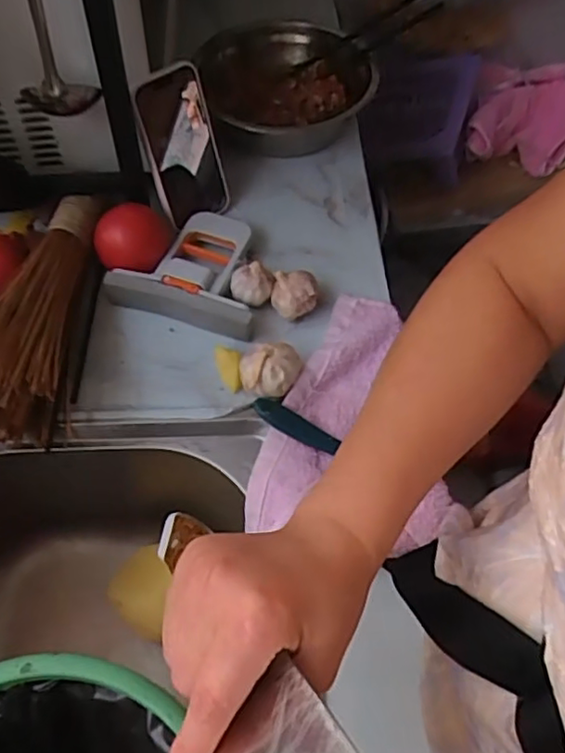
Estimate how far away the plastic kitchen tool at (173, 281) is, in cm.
61.1
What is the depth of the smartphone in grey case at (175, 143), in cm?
60.5
